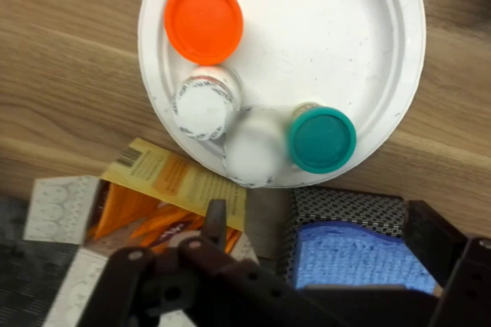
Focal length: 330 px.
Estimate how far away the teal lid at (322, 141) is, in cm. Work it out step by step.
True size ≈ 5.1 cm
Edge pixels: (322, 107), (322, 173)
Apparent size = 173 − 107 = 66 px
Distance = focal length × true size / apparent size = 330 × 5.1 / 66 = 25.5 cm
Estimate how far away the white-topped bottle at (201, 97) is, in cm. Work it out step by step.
True size ≈ 3.5 cm
Edge pixels: (181, 84), (229, 116)
Apparent size = √((229 − 181)² + (116 − 84)²) = 58 px
Distance = focal length × true size / apparent size = 330 × 3.5 / 58 = 19.9 cm
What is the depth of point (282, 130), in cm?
23.0
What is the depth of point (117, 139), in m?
0.306
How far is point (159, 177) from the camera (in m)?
0.262
